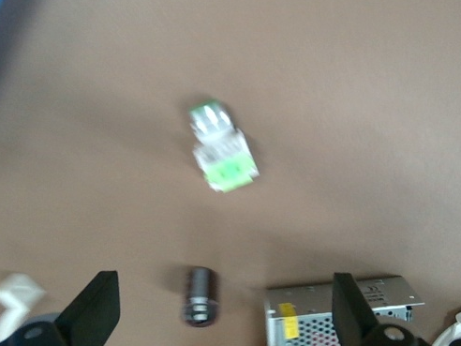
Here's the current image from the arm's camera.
**You're trying to reach the capacitor. Move left or right?**
Left.

**What is the distance between the camera and the capacitor? Round it.**
11 inches.

**In the wrist camera, up or down from the end effector centerline, how far is the capacitor? Round it.**
2 inches down.

